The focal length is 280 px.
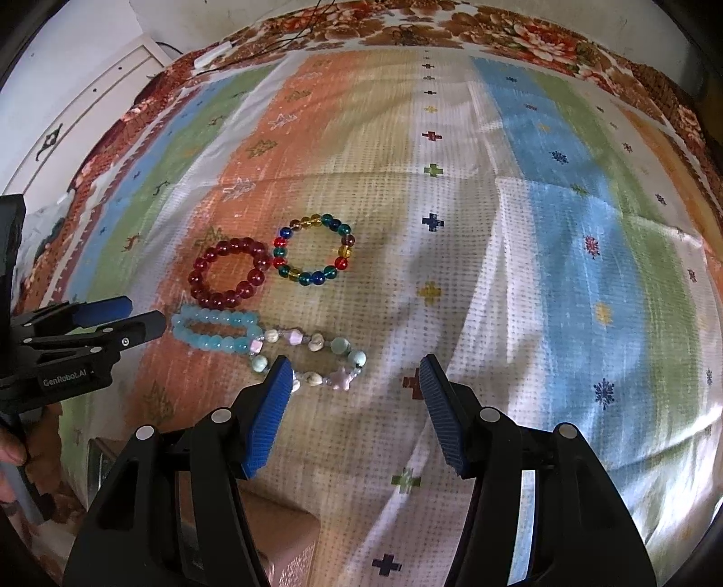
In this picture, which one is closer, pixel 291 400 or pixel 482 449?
pixel 482 449

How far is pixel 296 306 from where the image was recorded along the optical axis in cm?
18.7

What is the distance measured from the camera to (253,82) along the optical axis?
1.275 feet

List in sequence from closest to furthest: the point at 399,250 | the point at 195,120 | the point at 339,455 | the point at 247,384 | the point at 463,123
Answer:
1. the point at 339,455
2. the point at 247,384
3. the point at 399,250
4. the point at 463,123
5. the point at 195,120

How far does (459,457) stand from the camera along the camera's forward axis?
6.6 centimetres

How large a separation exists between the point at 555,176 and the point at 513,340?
0.18m

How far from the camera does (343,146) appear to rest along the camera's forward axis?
0.25 meters

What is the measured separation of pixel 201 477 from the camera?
0.160ft

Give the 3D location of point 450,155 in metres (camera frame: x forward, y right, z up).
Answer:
(0.224, 0.083, 0.131)

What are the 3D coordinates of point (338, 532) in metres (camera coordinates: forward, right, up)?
(0.117, -0.013, -0.136)

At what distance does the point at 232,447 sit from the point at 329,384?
9.8 cm

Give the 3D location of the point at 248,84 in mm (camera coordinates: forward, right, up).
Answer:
(389, -218, 410)

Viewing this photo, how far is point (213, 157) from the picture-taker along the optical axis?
0.29 m

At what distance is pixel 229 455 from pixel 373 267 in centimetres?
14.8

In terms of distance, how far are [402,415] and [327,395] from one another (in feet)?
0.15

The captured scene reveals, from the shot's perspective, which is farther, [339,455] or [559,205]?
[559,205]

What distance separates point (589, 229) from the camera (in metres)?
0.17

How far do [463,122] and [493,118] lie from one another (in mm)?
43

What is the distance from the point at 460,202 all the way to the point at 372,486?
207 millimetres

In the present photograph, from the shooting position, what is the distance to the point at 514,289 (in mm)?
167

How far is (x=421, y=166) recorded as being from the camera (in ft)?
0.73

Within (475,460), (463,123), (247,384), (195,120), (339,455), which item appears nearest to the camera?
(475,460)

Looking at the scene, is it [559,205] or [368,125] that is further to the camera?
[368,125]
